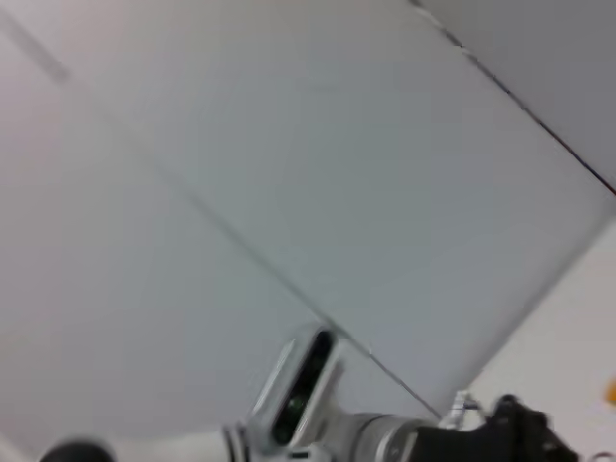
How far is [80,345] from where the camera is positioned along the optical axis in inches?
31.14

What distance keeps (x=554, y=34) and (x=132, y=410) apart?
71.6 centimetres

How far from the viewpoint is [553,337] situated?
2.492ft

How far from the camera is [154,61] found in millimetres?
813

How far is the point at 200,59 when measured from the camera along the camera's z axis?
2.690 ft

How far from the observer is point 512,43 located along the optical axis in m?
0.761

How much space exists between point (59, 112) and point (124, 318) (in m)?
0.294

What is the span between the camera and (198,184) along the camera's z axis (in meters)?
0.814

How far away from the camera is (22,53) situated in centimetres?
79.6

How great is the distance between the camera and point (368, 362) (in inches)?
32.77

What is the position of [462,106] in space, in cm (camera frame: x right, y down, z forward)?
(21.6, -18.4, 85.6)

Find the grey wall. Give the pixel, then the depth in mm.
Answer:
(290, 144), 829 mm

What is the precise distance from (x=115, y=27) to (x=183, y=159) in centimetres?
20.2

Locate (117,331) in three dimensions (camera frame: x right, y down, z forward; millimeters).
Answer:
(-267, 135, 797)

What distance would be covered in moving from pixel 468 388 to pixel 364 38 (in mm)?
527
